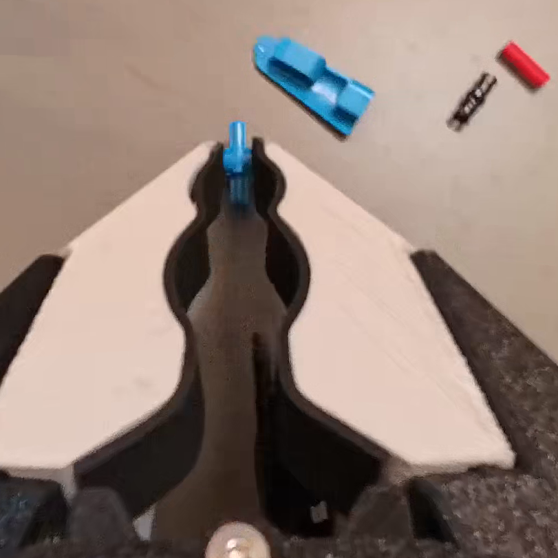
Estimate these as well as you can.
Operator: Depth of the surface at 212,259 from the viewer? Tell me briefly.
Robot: Approximately 15.4 centimetres.
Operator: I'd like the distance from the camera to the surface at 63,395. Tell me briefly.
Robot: Approximately 7.2 centimetres.
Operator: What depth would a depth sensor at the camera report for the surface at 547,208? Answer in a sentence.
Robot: That's 16.1 centimetres.
